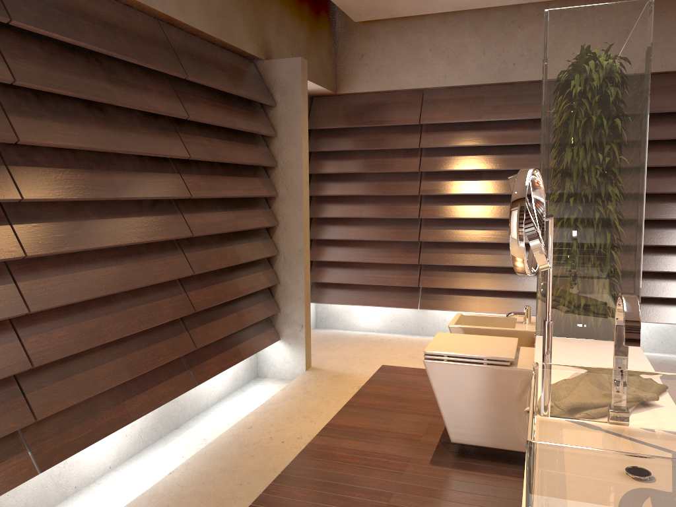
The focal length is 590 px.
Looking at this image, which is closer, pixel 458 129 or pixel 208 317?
pixel 208 317

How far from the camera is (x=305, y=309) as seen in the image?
3813 mm

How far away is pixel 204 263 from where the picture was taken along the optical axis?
3006 mm

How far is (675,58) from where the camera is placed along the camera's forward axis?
4134mm

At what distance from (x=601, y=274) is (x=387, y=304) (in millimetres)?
2892

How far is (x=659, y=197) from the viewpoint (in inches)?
168

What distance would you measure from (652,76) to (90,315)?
13.4 ft

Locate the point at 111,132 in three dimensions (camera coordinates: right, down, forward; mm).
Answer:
(-918, -490, 2370)

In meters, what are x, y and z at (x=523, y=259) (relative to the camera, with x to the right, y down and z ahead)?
(0.30, 0.01, 0.94)

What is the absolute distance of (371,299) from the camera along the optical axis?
5012 millimetres

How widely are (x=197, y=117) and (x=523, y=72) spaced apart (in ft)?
9.00

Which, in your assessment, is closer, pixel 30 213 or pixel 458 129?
pixel 30 213

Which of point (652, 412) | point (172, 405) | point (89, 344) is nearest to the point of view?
point (652, 412)

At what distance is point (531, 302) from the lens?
4.59 meters

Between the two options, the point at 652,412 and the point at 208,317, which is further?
the point at 208,317

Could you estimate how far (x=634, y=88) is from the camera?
2.04 m

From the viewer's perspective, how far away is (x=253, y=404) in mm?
3432

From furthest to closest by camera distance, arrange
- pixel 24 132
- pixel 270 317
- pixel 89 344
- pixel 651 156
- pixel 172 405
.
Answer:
pixel 651 156 > pixel 270 317 > pixel 172 405 > pixel 89 344 > pixel 24 132

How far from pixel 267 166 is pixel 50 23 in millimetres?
1839

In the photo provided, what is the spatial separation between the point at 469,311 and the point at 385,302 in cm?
71

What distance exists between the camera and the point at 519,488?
90.2 inches

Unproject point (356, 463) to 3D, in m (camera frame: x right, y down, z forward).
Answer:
(0.08, 0.90, 2.51)

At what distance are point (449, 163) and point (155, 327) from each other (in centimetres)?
282
